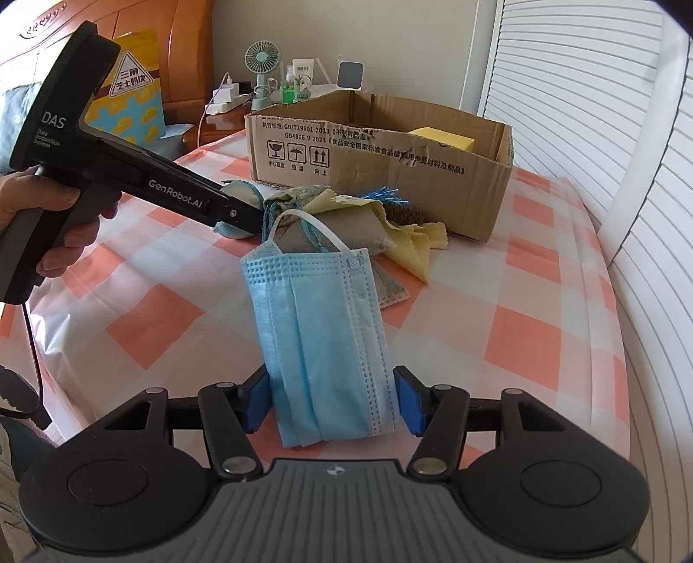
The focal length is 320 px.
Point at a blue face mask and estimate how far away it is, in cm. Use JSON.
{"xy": [318, 319], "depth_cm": 12.5}
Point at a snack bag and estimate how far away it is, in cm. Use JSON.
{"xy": [126, 108], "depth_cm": 55.8}
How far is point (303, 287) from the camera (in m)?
0.126
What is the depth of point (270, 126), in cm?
27.2
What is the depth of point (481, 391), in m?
0.163
